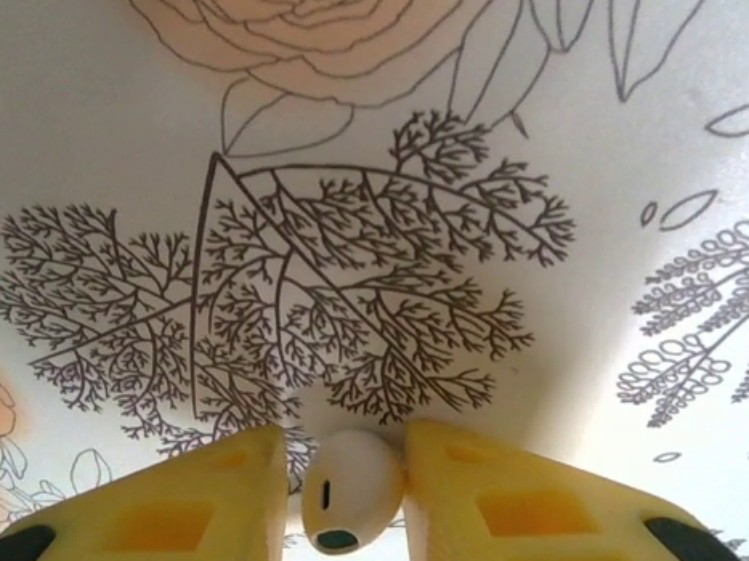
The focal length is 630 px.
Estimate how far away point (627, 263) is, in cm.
6.7
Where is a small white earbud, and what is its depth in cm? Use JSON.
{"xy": [352, 484], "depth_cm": 8.4}
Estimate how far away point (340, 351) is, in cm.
8.4
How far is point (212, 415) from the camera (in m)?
0.099
